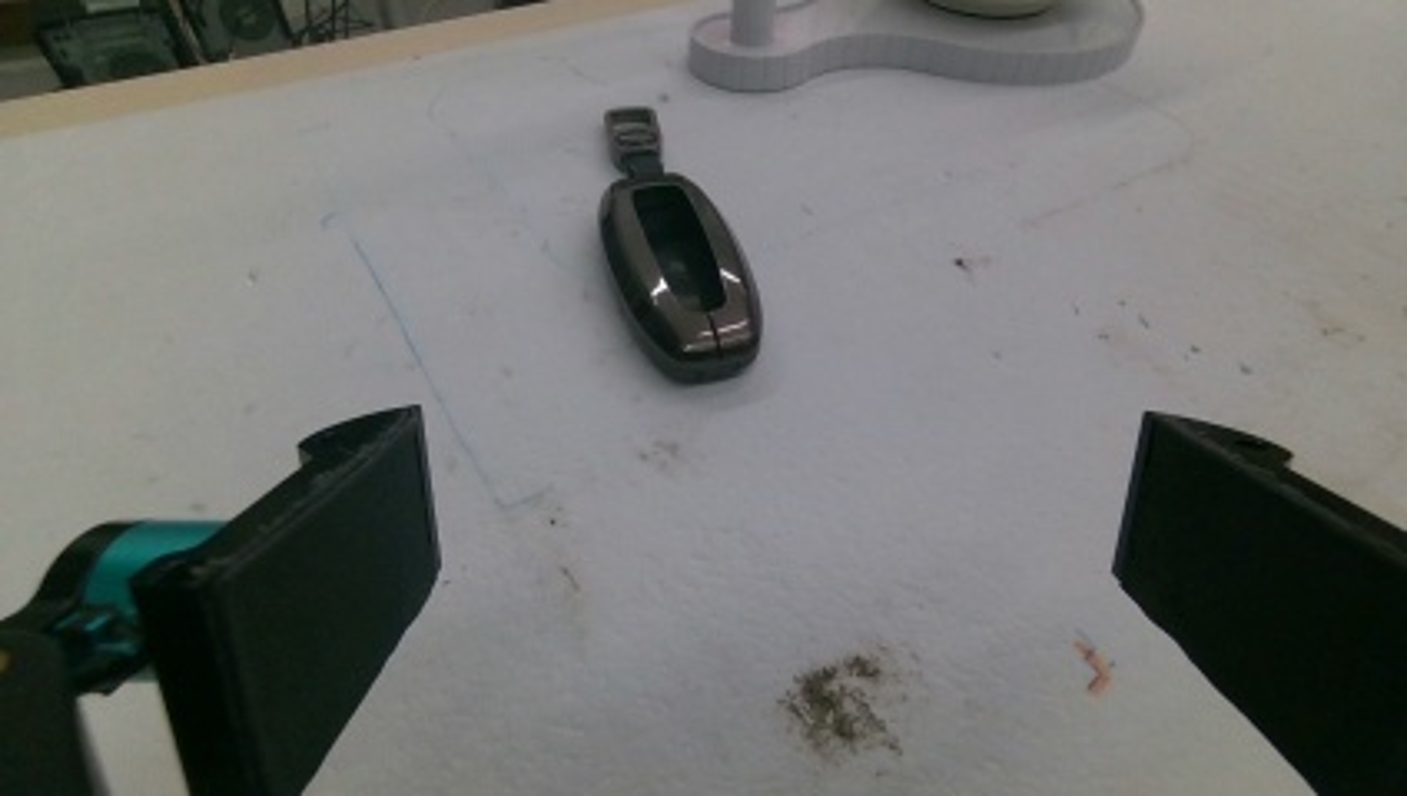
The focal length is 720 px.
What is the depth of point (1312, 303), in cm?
23.8
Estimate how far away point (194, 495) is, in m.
0.17
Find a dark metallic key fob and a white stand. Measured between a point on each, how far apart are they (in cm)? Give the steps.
Dark metallic key fob: pixel (681, 273), depth ~ 21.3 cm
White stand: pixel (764, 48), depth ~ 32.6 cm
Gap across the image ~ 12.7 cm
Depth gap = 32.6 - 21.3 = 11.3 cm
Total distance = sqrt(gap across the image**2 + depth gap**2) = sqrt(12.7**2 + 11.3**2) = 17.0 cm
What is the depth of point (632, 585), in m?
0.16
